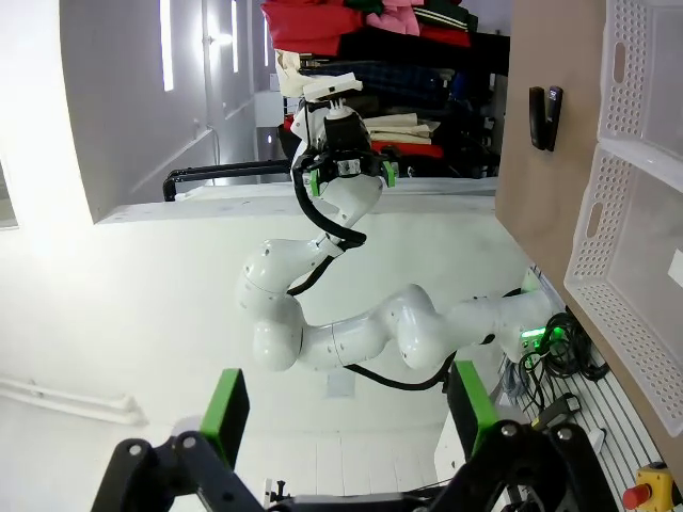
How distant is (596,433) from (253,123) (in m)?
5.422

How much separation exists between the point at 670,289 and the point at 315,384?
2.313 m

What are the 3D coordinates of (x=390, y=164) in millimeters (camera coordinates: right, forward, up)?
(63, 541, 142)

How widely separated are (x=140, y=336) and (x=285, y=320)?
1835 millimetres

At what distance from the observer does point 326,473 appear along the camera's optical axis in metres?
2.454

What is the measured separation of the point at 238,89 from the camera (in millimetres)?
4560

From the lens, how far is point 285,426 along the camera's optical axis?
8.795 ft

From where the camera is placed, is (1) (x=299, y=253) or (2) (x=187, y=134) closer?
(1) (x=299, y=253)

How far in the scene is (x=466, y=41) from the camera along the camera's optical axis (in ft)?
4.931

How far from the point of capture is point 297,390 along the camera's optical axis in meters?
2.472

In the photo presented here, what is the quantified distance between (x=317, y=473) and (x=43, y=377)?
7.863ft

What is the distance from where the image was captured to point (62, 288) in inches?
78.39

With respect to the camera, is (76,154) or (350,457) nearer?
(76,154)

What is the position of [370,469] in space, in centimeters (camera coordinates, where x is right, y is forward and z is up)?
(17.8, 247.2, -146.0)

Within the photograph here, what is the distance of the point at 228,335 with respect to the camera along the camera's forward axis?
215.3 centimetres

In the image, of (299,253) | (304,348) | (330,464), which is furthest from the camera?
(330,464)

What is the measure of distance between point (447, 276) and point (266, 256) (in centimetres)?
132.2

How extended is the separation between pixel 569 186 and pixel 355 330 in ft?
1.749

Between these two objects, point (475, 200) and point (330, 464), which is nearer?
point (475, 200)

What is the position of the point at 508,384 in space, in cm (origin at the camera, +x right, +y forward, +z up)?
(48.8, 105.3, -36.3)

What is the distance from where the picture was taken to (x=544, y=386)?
0.837m

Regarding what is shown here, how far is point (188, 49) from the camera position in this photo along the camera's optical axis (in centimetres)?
289.6

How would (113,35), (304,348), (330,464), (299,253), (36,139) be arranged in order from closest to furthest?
(299,253), (304,348), (36,139), (113,35), (330,464)
